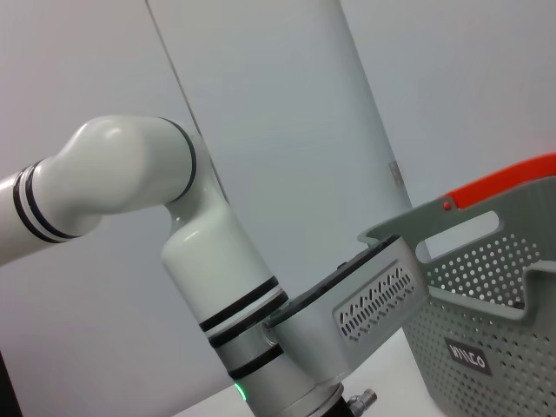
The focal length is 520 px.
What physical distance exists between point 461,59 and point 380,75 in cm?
19.0

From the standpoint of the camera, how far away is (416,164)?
86.6 centimetres

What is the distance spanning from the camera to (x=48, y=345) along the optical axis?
31.85 inches

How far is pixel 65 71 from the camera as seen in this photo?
0.795m

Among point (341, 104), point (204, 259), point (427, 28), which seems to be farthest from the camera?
point (341, 104)

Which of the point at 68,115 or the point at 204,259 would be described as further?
the point at 68,115

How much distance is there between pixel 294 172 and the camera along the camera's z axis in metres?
0.892

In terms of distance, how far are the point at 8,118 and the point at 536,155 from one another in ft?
2.377

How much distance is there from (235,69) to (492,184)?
0.444 meters

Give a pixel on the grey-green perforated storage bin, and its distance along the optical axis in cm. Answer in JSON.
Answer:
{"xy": [496, 286], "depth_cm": 61.8}

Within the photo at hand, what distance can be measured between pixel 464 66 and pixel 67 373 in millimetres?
727

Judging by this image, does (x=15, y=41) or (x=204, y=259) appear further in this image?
(x=15, y=41)

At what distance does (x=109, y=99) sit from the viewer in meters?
0.812

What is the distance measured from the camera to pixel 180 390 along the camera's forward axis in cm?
86.1

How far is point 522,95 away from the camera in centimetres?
61.3

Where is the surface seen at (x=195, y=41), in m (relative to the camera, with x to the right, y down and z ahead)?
(-0.140, -0.268, 0.836)

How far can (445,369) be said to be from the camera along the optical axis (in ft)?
1.561

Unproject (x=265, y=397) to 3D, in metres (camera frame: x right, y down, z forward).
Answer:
(-0.012, 0.119, 0.336)
